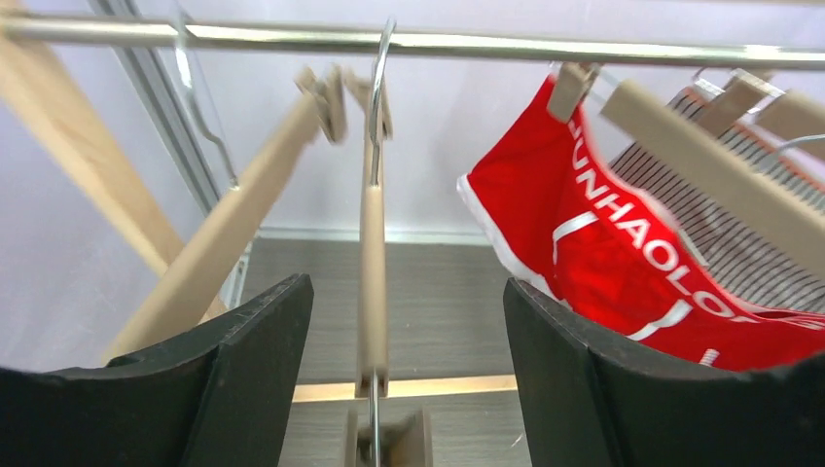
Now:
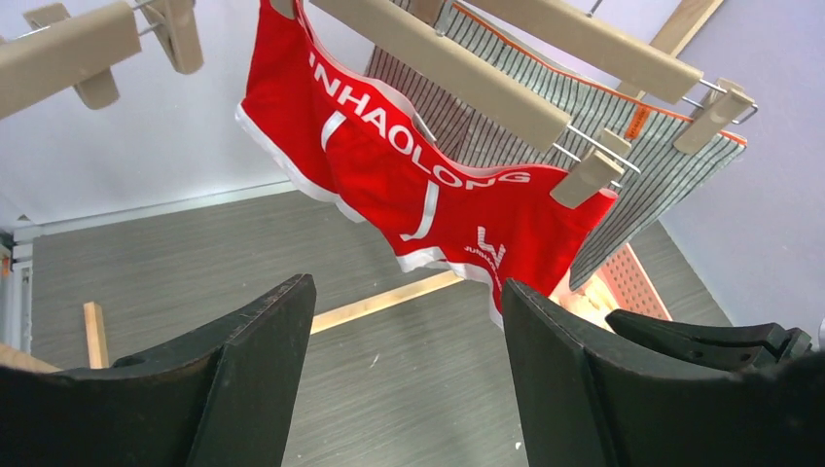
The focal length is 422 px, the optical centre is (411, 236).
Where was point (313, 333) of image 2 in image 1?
[461, 392]
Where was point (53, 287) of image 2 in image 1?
[257, 284]
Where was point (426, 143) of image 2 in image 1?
[696, 267]
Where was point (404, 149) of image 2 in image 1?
[661, 264]
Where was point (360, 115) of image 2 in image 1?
[615, 221]
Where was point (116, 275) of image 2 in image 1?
hidden
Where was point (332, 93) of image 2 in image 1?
[591, 197]
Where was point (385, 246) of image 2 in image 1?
hidden
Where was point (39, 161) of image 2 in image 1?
hidden
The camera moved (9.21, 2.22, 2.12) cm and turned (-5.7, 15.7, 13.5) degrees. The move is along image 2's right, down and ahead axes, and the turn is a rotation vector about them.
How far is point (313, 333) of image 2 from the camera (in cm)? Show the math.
Match in image 1: (461, 392)
Lens distortion: small
Corrected for the turn = (461, 392) rotated by (5.7, -15.7, -13.5) degrees = (375, 343)
Shift in x = 375 - 313 = 62 px
Pixels from centre = 375 - 411 = -36 px
Depth = (focal length * move right - pixels from centre * move ahead) / shift = (422 * 9.21 - (-36) * 2.12) / 62 = (3886.62 - (-76.32)) / 62 = 3962.94 / 62 = 63.9 cm
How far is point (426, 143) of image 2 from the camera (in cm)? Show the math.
Match in image 1: (696, 267)
Lens distortion: small
Corrected for the turn = (696, 267) rotated by (5.7, -15.7, -13.5) degrees = (547, 177)
Shift in x = 547 - 426 = 121 px
Pixels from centre = 547 - 411 = 136 px
Depth = (focal length * move right - pixels from centre * move ahead) / shift = (422 * 9.21 - 136 * 2.12) / 121 = (3886.62 - 288.32) / 121 = 3598.3 / 121 = 29.7 cm
